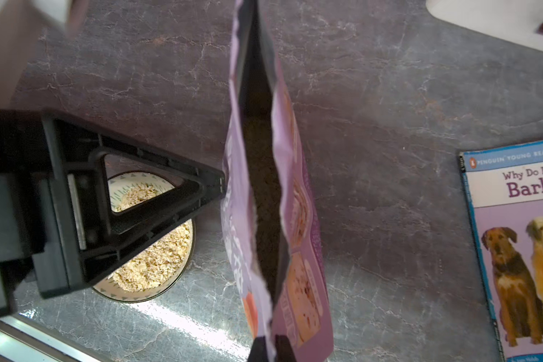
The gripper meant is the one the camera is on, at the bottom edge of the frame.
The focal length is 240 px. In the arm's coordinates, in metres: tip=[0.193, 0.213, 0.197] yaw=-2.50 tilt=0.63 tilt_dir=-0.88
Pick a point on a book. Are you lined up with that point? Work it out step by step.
Book: pixel (540, 188)
Spot straight below the gripper: (275, 288)
Offset right in the picture ≈ 0.305 m
Offset up in the picture ≈ 0.106 m
Picture right, in the arm's axes = (cos(yaw), sin(yaw)) = (cos(-2.50), sin(-2.50)) = (-0.801, -0.598)
Picture up, in the arm's axes = (-sin(yaw), cos(yaw)) = (0.598, -0.801)
Move = offset right * picture right + offset up * picture up = 0.305 * (-0.801, -0.598) + 0.106 * (0.598, -0.801) = (-0.181, -0.267) m
New position = tip + move = (0.193, 0.213) + (-0.181, -0.267) = (0.012, -0.054) m
Distance to move = sqrt((-0.181)^2 + (-0.267)^2) = 0.323 m
Lined up (within 0.02 m)? 0.323 >= 0.02, so no
